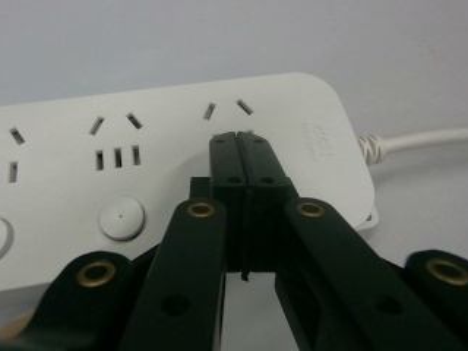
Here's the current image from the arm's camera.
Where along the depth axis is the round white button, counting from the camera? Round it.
Around 10 centimeters.
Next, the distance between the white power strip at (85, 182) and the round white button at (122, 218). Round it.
It comes to 2 centimeters.
